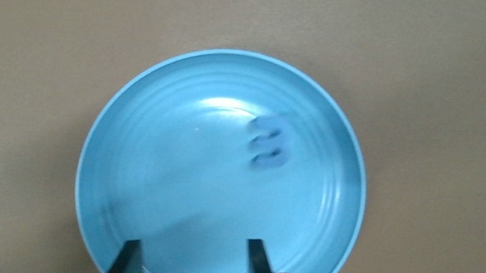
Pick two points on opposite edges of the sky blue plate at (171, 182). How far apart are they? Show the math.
True span: about 19.7 cm
Opposite edges: (87, 249), (350, 126)
Span in the image = sqrt((350 - 87)^2 + (249 - 126)^2) = 290 px
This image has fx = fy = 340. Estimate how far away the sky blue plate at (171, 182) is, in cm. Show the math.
Depth = focal length * true span / span in the image = 340 * 19.7 / 290 = 23.1 cm
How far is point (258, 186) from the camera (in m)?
0.25
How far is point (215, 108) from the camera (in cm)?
24.0
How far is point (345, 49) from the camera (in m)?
0.25
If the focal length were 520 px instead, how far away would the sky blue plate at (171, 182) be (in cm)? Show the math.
Depth = focal length * true span / span in the image = 520 * 19.7 / 290 = 35.3 cm
